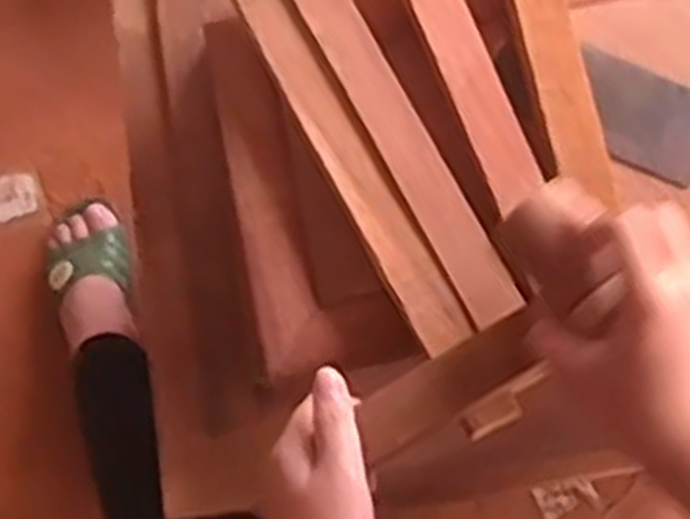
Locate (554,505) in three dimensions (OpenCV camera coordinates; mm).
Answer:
(222, 259, 1155)

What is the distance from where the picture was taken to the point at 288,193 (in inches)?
27.08

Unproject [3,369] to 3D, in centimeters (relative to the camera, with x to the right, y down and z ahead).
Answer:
(-36.6, 11.9, 121.4)

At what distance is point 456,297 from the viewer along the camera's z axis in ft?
2.072

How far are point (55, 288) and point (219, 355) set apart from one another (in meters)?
0.548

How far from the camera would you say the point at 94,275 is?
1192 mm

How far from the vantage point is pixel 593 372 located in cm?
52.7

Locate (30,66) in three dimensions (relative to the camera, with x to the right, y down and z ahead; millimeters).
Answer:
(-363, -222, 1321)

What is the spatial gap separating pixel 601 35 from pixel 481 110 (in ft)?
0.348

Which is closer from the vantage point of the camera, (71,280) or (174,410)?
(174,410)

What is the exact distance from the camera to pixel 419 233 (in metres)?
0.644

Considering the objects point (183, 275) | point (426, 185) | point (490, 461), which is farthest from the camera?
point (490, 461)

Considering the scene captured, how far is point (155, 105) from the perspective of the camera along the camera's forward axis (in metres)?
0.769

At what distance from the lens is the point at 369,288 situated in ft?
2.173

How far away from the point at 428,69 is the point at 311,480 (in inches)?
10.32

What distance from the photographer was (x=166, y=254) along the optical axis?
73.2 centimetres

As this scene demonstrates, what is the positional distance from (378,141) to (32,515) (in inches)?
27.66

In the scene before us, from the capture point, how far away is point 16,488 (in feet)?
3.869

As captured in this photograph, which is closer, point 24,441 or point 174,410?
point 174,410

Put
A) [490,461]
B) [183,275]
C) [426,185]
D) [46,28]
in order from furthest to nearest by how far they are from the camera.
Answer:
1. [46,28]
2. [490,461]
3. [183,275]
4. [426,185]

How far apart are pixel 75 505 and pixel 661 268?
826 mm

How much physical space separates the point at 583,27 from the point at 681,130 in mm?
91

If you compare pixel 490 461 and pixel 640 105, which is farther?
pixel 490 461
